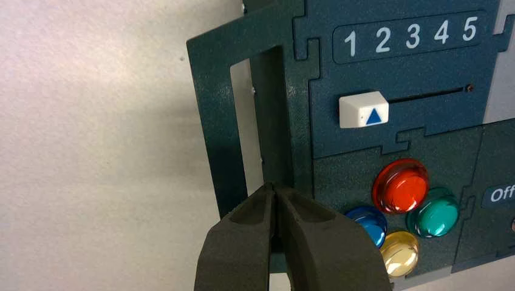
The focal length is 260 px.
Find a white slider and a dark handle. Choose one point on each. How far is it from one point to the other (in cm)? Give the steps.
White slider: at (363, 110), depth ~ 10.8 cm
Dark handle: at (221, 152), depth ~ 11.6 cm
Offset in the image plane ~ 6.2 cm
Depth offset = 11.6 - 10.8 = 0.8 cm
Distance = sqrt(offset in the image plane**2 + depth offset**2) = sqrt(6.2**2 + 0.8**2) = 6.3 cm
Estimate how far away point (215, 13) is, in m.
0.170
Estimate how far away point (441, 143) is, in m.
0.136
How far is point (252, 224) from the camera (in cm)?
8.8
